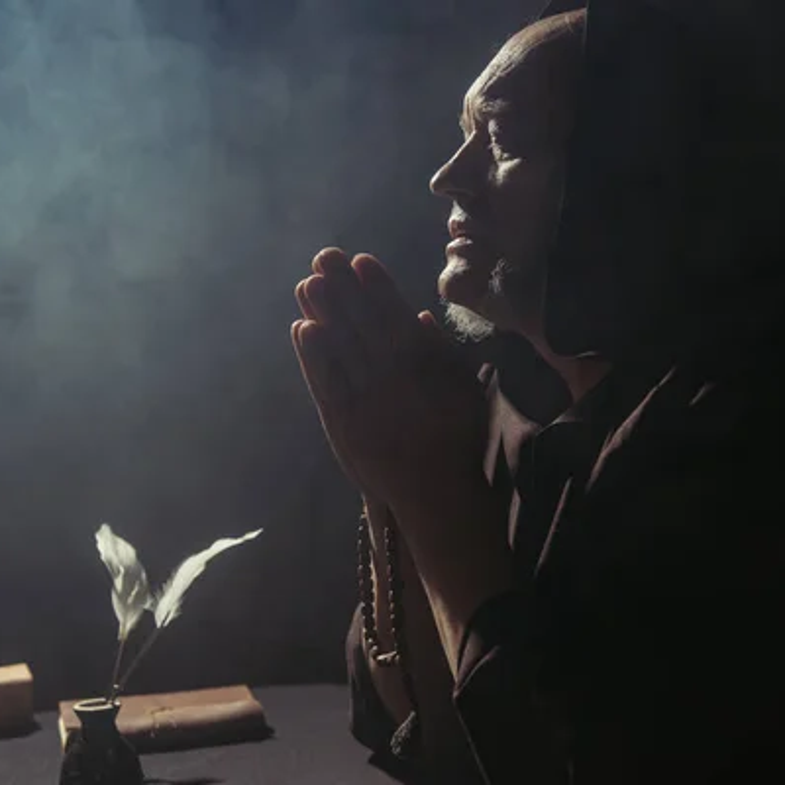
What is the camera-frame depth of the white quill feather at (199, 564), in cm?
123.7
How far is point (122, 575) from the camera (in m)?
1.234
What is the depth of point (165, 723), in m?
1.388
